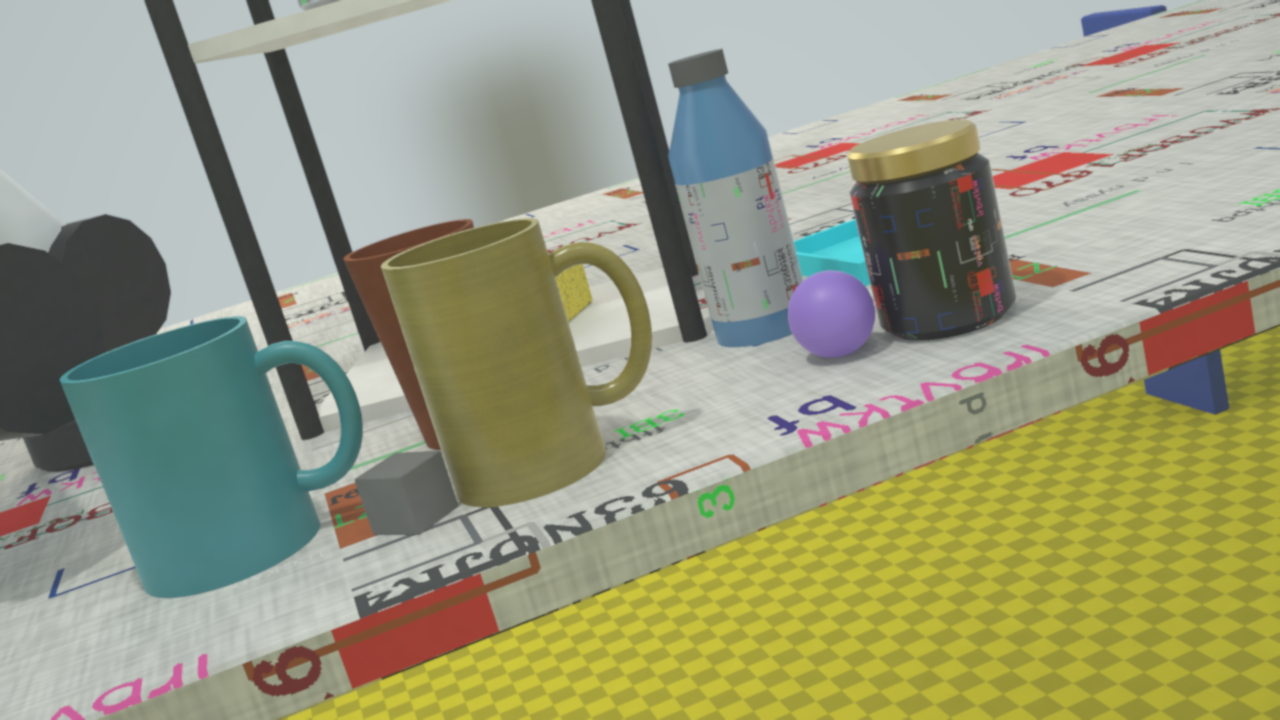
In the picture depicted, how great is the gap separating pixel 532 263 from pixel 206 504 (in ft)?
0.57

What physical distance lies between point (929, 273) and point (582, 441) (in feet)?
0.60

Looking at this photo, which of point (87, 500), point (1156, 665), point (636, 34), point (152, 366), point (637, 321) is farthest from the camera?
point (1156, 665)

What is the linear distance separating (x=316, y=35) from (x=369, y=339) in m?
0.22

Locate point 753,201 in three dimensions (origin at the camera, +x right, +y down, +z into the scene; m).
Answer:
(0.060, -0.083, 0.689)

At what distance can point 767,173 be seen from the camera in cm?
69.3

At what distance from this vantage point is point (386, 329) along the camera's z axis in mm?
659

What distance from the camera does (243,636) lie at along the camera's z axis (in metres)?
0.51

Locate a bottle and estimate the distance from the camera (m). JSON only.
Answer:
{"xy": [731, 205], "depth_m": 0.687}

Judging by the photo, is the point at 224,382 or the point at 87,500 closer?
the point at 224,382

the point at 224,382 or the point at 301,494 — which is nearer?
the point at 224,382

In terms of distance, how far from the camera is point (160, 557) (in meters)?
0.57

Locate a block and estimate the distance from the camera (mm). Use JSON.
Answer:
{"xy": [406, 493], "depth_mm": 561}

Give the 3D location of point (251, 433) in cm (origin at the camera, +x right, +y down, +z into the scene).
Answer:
(-17.0, 3.2, 57.2)

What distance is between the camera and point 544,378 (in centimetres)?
56.5

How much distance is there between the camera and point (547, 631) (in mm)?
2318

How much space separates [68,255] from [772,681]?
1371 mm

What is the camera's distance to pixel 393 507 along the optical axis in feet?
1.86

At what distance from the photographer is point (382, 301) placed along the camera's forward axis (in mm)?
650
